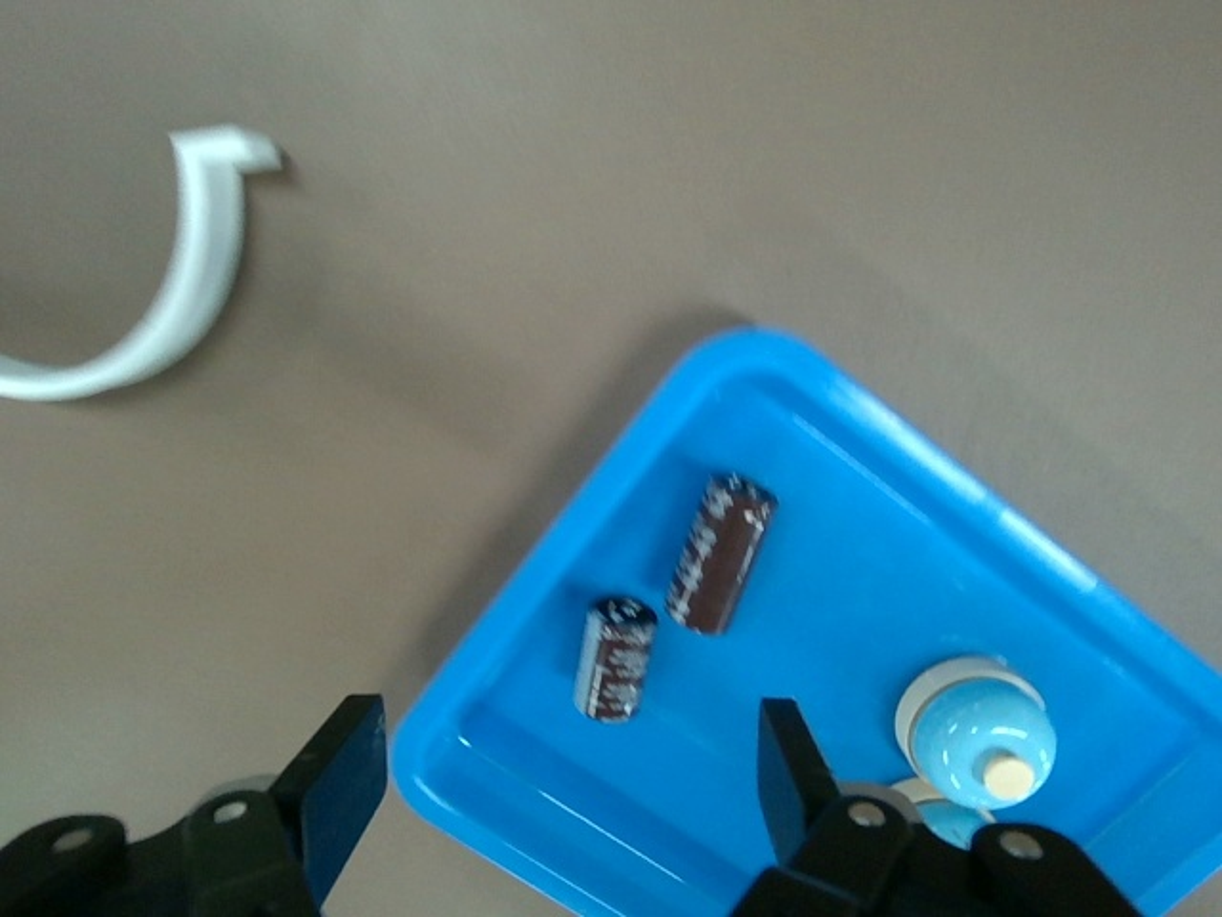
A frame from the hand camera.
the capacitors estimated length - 2.1 inches
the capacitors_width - 1.1 inches
